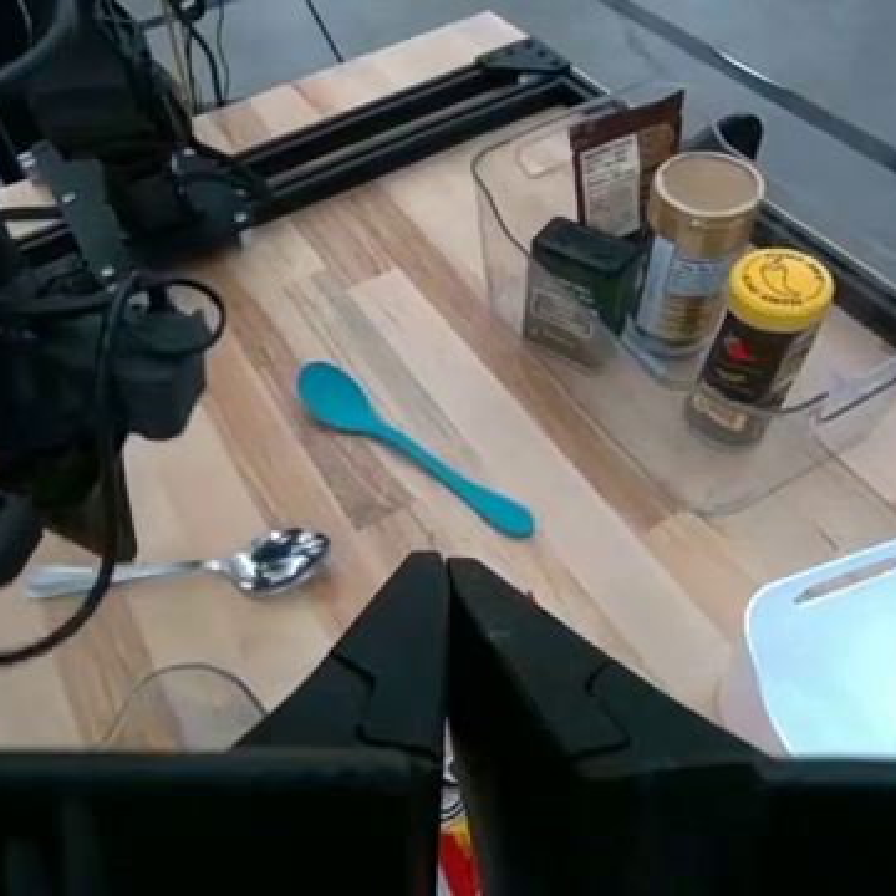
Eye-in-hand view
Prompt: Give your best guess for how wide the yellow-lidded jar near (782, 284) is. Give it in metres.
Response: 0.047 m.

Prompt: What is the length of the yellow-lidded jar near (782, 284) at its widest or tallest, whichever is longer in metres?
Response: 0.114 m.

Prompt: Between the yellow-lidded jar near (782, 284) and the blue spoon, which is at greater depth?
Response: The blue spoon.

